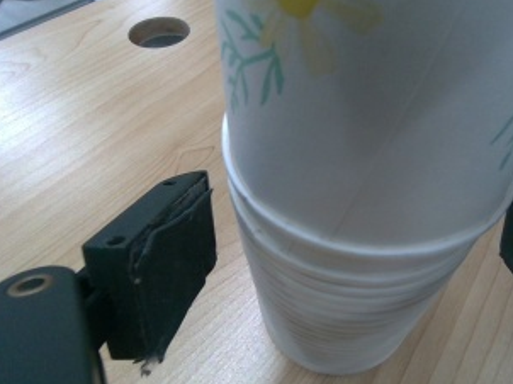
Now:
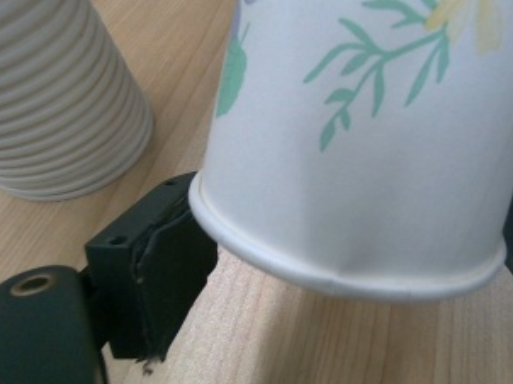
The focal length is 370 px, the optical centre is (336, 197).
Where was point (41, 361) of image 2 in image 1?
on the gripper
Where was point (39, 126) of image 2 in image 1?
[375, 345]
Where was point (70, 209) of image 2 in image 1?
out of view
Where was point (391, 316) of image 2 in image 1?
out of view
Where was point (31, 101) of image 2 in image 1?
[389, 333]
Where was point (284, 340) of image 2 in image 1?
out of view
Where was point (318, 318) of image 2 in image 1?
out of view
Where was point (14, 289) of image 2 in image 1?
on the gripper
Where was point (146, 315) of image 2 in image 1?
on the gripper
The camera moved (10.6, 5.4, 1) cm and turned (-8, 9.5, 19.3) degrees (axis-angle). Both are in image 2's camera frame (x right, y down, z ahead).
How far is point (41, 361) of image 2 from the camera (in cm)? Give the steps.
In image 1: it moves with the camera, so can't triangulate
Depth by eye ≈ 5.0 cm
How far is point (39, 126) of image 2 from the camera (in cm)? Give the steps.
In image 1: (375, 345)
Lens distortion: small
With the camera's turn undone = (375, 345) rotated by (8, -9.5, -19.3) degrees = (350, 277)
Shift in x = 350 - 39 = 311 px
Pixels from centre = 350 - 336 = 14 px
Depth = (focal length * move right - pixels from centre * move ahead) / shift = (370 * 10.6 - 14 * 1) / 311 = (3922 - 14) / 311 = 3908 / 311 = 12.6 cm
